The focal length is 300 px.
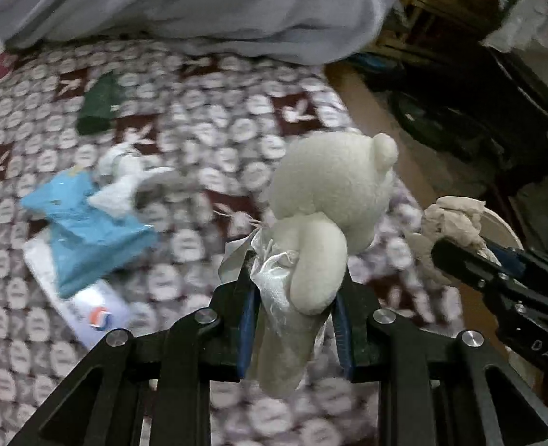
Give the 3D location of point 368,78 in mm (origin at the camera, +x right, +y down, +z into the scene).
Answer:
(379, -576, 1046)

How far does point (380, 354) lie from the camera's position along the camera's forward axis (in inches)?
2.72

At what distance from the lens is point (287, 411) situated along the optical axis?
175 mm

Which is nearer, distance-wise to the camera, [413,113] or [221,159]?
[221,159]

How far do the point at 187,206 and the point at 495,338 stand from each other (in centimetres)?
33.8

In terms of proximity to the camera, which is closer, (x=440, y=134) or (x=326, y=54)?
(x=326, y=54)

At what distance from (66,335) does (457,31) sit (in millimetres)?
1487

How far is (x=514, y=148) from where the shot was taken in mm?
1026

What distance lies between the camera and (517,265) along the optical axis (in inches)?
5.66

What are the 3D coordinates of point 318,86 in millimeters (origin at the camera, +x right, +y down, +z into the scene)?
(52, -162, 327)

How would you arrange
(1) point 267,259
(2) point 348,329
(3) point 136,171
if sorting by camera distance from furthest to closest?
(3) point 136,171, (1) point 267,259, (2) point 348,329

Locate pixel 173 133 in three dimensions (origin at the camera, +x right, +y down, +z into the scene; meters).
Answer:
(-0.103, -0.088, 0.279)

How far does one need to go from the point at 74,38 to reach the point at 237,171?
32.3 centimetres

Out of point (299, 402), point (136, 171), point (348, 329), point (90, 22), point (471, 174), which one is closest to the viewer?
point (348, 329)

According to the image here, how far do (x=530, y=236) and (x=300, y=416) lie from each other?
1113 mm

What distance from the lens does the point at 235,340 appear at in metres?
0.076

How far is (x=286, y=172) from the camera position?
0.117m

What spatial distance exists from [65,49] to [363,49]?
1013mm

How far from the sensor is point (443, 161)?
107.6 centimetres

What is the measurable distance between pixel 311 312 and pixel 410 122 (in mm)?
1210

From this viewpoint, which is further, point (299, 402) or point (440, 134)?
point (440, 134)

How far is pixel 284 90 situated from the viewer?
0.320 meters

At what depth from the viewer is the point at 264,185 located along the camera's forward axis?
26.4 centimetres
